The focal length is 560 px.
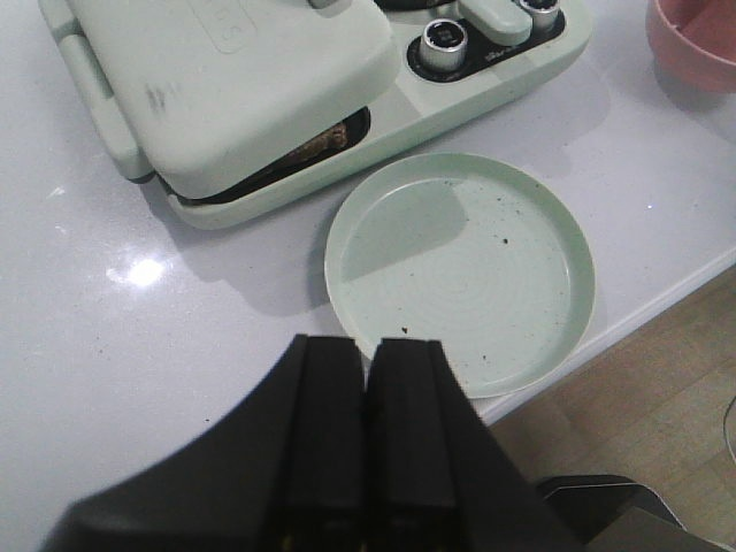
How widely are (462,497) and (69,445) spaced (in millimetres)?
344

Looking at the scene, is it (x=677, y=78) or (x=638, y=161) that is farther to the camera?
(x=677, y=78)

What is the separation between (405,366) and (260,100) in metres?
0.25

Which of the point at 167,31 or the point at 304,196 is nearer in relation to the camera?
the point at 167,31

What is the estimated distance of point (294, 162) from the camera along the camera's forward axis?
14.53 inches

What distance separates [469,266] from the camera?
402 mm

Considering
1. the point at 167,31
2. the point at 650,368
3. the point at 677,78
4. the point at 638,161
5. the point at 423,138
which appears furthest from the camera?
the point at 650,368

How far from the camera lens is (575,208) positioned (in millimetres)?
431

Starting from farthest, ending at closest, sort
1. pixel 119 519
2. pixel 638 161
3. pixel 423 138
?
pixel 638 161 > pixel 423 138 > pixel 119 519

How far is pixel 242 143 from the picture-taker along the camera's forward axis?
1.053ft

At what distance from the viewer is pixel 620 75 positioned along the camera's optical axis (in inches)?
19.47

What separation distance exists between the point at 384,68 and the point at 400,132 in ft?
0.21

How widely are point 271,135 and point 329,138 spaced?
0.165 feet

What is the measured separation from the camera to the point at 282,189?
1.211ft

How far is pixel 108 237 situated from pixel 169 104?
13.1 cm

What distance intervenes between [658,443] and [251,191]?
1.10 metres

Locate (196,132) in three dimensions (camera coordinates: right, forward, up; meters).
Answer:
(-0.098, 0.320, 0.067)

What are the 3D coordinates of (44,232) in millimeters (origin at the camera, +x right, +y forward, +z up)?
(-234, 409, 13)

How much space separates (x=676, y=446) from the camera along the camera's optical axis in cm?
113.9

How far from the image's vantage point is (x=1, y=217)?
41.3 centimetres

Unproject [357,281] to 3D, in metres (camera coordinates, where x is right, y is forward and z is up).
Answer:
(-0.008, 0.394, -0.021)

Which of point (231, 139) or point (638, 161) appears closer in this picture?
point (231, 139)

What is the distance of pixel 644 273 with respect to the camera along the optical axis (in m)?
0.41
